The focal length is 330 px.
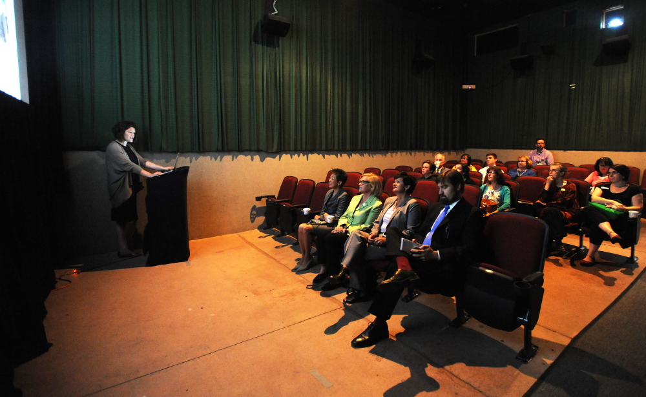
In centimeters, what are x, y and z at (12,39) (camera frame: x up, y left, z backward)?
(142, 278, -299)

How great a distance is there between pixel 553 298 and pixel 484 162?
226 inches

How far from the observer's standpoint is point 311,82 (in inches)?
241

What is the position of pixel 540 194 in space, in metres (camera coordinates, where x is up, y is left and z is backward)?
(0.05, -2.67, -4.10)

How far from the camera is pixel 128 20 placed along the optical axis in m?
4.37

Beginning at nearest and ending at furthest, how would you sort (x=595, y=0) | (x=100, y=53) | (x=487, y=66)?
(x=100, y=53) → (x=595, y=0) → (x=487, y=66)

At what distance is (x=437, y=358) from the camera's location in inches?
80.4

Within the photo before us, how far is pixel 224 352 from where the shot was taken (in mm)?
2160

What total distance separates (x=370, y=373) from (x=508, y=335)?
1.06 meters

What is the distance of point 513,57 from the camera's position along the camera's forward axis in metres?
7.91

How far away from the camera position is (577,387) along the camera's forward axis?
1.78 metres

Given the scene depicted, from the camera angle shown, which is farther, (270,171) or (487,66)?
(487,66)

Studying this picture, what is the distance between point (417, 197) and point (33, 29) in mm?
4487

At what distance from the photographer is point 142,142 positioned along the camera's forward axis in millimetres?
4551

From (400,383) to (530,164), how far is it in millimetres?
4580

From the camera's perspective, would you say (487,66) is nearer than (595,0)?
No

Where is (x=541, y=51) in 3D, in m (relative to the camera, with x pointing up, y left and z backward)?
(3.39, -5.03, -7.69)

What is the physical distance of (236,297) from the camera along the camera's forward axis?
3002mm

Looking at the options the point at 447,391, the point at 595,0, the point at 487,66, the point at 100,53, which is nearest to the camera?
the point at 447,391

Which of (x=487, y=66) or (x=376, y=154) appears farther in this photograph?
(x=487, y=66)

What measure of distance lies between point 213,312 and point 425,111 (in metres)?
7.16

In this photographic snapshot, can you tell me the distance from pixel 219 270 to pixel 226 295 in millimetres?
719

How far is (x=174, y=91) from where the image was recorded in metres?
4.76
